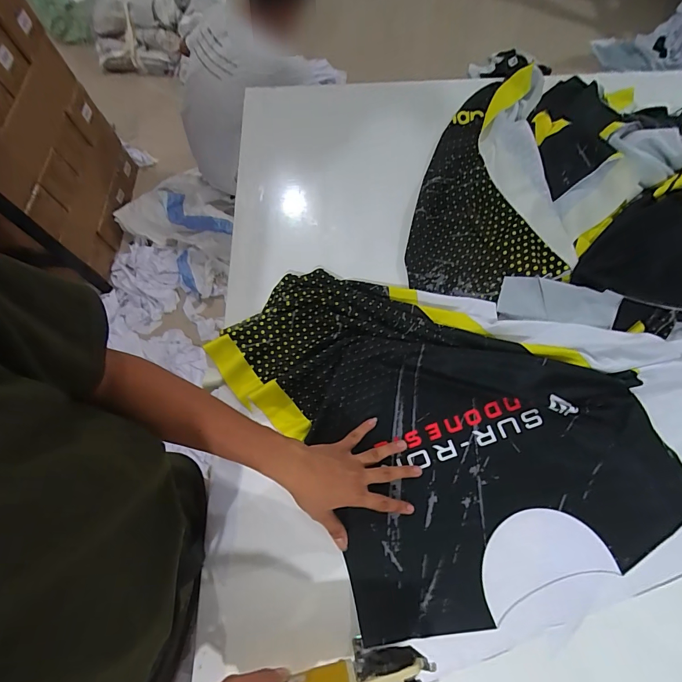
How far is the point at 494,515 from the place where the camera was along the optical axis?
50.2cm

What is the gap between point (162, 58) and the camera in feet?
6.933

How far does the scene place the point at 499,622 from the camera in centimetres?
46.2

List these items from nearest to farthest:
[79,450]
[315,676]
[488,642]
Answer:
[79,450] < [315,676] < [488,642]

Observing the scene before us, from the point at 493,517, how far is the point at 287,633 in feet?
0.974

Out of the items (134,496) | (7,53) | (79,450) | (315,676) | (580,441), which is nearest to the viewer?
(79,450)

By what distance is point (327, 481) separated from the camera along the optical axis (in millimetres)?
447

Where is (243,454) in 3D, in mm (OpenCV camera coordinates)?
(-108, 126, 422)

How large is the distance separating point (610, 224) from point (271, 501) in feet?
2.060

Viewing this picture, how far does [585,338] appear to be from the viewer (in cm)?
55.3

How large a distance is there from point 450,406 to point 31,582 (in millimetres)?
473

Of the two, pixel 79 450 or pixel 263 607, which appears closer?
pixel 79 450

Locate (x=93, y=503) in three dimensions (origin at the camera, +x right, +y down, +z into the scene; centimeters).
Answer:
(-17.5, 11.5, 26.8)

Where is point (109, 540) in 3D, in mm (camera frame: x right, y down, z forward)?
(-173, 150, 285)

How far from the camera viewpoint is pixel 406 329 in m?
0.563

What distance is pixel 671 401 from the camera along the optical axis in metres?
0.548

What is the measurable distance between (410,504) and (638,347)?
38.6cm

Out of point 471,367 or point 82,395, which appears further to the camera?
point 471,367

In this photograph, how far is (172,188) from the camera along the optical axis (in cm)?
179.1

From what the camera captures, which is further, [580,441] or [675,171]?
[675,171]

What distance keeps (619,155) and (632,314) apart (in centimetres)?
23.0

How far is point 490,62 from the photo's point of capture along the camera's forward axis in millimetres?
2277

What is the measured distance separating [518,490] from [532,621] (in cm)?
14.8
